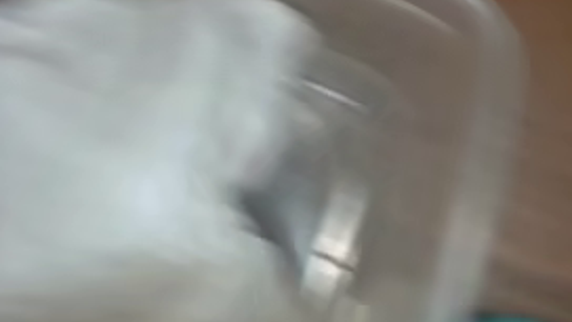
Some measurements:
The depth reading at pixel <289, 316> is 23.6 cm.
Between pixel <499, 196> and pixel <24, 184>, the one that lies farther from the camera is pixel <499, 196>.
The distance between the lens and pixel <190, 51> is 19.6 cm.
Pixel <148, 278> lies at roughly 21.3 cm from the camera.
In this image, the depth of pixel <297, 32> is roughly 19.5 cm.
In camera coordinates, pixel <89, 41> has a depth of 20.1 cm.
